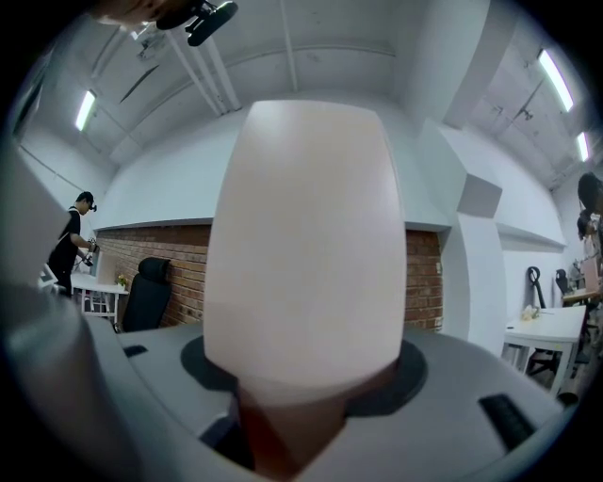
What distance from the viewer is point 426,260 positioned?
26.22 inches

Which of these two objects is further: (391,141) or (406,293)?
(391,141)

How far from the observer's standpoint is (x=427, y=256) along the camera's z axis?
670mm

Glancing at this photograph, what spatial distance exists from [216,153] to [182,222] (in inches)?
22.82

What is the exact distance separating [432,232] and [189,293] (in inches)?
62.50

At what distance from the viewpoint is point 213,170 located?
2.743 feet

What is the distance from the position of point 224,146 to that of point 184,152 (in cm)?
56.1

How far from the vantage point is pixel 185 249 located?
0.841 m

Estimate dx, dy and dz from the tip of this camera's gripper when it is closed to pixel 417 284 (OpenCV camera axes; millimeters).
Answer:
(632, 182, 529)

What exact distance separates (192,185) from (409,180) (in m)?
1.409

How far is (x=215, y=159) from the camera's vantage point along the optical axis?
0.874 meters

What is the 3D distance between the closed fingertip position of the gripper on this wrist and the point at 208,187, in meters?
1.003

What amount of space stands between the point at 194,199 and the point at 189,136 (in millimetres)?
1071

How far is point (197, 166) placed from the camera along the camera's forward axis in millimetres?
889

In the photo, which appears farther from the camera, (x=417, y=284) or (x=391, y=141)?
(x=391, y=141)

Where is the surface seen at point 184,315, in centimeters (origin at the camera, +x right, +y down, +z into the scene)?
(-77.9, 48.6, 70.4)

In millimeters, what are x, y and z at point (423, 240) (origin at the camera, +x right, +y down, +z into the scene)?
(713, -7, 697)

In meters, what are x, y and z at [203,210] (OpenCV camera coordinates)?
(-0.606, -0.190, 0.745)

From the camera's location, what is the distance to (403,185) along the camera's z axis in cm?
66.1

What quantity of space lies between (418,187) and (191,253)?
4.862 feet

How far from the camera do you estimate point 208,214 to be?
730mm

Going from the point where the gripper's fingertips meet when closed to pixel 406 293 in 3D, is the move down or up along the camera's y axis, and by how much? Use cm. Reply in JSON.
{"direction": "down", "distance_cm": 22.0}

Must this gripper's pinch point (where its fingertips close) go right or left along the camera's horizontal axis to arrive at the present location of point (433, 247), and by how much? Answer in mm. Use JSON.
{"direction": "right", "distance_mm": 794}

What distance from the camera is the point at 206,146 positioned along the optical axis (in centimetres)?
96.1

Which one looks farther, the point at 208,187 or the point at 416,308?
the point at 208,187
